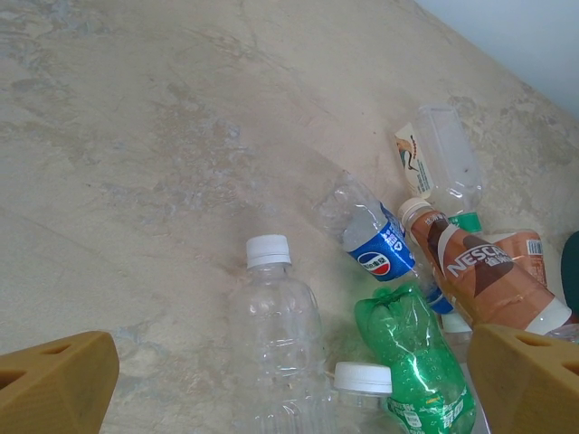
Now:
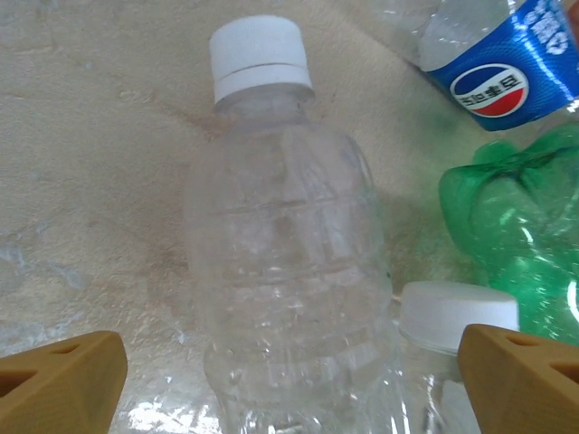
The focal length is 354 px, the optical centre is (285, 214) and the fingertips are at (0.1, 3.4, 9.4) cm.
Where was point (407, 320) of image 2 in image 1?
[335, 378]
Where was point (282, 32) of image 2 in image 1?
[279, 240]
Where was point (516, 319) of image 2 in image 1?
[390, 378]
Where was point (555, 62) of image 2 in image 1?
[399, 253]
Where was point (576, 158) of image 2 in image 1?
[408, 298]
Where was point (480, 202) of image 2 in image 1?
[371, 317]
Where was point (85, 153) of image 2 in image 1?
[176, 285]
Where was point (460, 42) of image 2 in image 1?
[358, 242]
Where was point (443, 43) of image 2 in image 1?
[351, 242]
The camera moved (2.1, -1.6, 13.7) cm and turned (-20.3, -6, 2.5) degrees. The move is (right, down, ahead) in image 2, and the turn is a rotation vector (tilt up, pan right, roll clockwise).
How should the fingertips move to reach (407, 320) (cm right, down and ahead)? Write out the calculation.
In image 1: (335, 378)
Lens distortion: small
With the camera's turn undone = (335, 378) rotated by (20.3, 6, -2.5) degrees = (372, 241)
Shift in y = 241 - 320 = -79 px
Pixels from centre = 241 - 214 = 27 px
Depth = (focal length * move down - pixels from centre * move ahead) / shift = (354 * (-1.6) - 27 * 13.7) / (-79) = (-566.4 - 369.9) / (-79) = -936.3 / (-79) = 11.9 cm
Right of the camera = (x - centre x) * depth / focal length = (407 - 285) * 11.9 / 354 = 4.1 cm
Down from the camera = (y - centre y) * depth / focal length = (320 - 214) * 11.9 / 354 = 3.6 cm
From the fingertips = (right, down, depth) - fingertips = (4.1, 3.6, 11.9) - (0.1, 3.4, 9.4) = (4.0, 0.2, 2.5) cm
Is that point where the fingertips would close? no
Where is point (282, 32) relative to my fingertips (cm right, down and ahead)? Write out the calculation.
In image 1: (279, 240)
Lens distortion: small
With the camera's turn undone = (279, 240) rotated by (20.3, 6, -2.5) degrees = (315, 111)
Shift in y = 111 - 32 = 79 px
Pixels from centre = 111 - 214 = -103 px
Depth = (focal length * move down - pixels from centre * move ahead) / shift = (354 * (-1.6) - (-103) * 13.7) / 79 = (-566.4 - (-1411.1)) / 79 = 844.7 / 79 = 10.7 cm
Right of the camera = (x - centre x) * depth / focal length = (282 - 285) * 10.7 / 354 = -0.1 cm
Down from the camera = (y - centre y) * depth / focal length = (32 - 214) * 10.7 / 354 = -5.5 cm
From the fingertips = (right, down, depth) - fingertips = (-0.1, -5.5, 10.7) - (0.1, 3.4, 9.4) = (-0.2, -8.9, 1.3) cm
Is that point where the fingertips would close? no
